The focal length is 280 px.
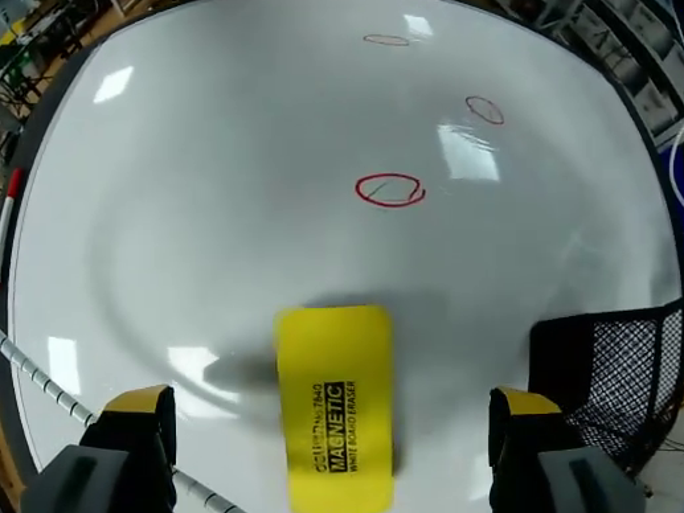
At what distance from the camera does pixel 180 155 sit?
155 mm

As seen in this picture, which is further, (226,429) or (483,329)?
(483,329)

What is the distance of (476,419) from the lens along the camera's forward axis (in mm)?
133

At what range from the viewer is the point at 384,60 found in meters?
0.18

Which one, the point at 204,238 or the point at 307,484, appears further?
the point at 204,238

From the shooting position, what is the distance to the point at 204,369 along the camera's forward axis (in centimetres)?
12.9

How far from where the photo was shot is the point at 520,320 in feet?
0.48

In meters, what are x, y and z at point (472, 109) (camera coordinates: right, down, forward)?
(0.104, -0.117, 0.181)

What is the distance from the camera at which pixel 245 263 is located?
143mm

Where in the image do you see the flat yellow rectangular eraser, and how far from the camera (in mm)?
[332,399], 105 mm

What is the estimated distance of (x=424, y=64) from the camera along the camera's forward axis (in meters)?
0.19

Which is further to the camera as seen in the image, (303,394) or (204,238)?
(204,238)

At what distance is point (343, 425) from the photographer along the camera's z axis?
103mm

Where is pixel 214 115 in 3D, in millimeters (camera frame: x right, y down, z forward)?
(-87, -100, 163)

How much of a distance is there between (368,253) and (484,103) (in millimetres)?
168

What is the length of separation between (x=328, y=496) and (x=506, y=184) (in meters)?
0.22

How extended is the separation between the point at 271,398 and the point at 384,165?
0.481 feet

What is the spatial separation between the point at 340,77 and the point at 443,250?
14.4cm
